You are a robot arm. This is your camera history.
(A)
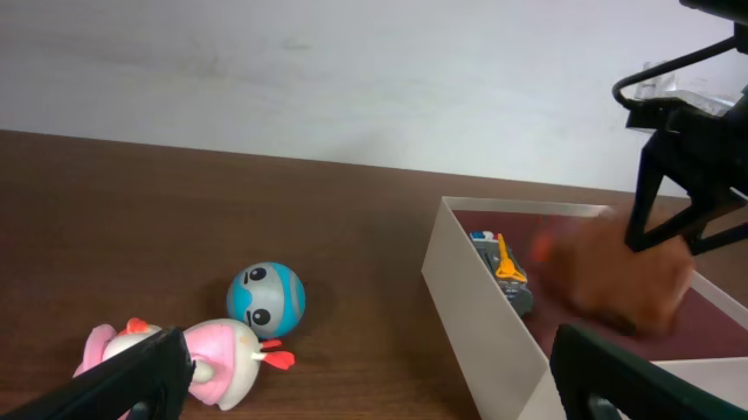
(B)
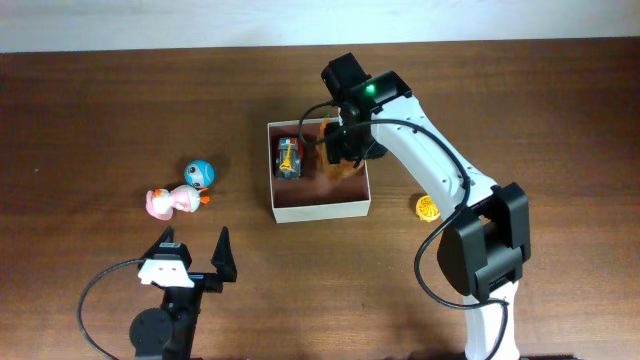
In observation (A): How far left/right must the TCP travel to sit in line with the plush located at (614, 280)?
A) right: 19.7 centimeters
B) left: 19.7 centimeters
A)
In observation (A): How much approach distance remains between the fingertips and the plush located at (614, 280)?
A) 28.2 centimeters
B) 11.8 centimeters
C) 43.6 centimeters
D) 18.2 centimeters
D)
